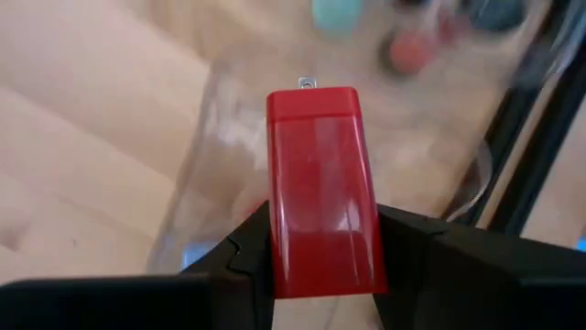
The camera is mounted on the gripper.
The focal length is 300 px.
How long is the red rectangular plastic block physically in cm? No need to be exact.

6 centimetres

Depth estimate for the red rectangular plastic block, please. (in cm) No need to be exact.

8 centimetres

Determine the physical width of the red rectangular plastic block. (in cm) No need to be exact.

3 centimetres

